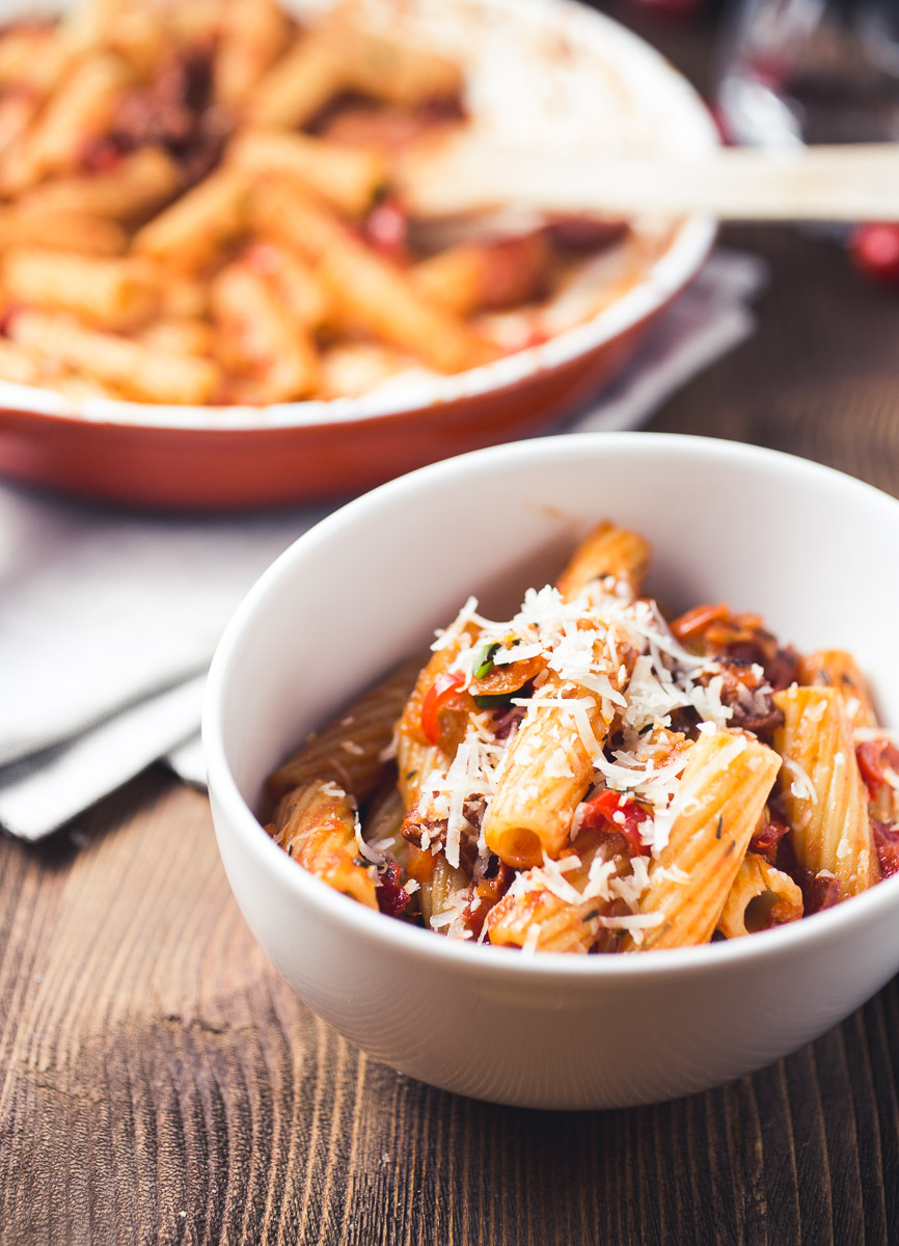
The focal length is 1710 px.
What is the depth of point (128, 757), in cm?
36.1
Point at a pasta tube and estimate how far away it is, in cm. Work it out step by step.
Location: (550, 761)
Opposite edges: (506, 864), (610, 634)
Span in pixels = sqrt((610 - 506)^2 + (864 - 634)^2) = 252 px
Actual span: about 4.0 cm
Depth = focal length * actual span / span in pixels = 1710 * 4.0 / 252 = 27.1 cm
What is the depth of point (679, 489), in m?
0.326
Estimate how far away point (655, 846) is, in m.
0.262
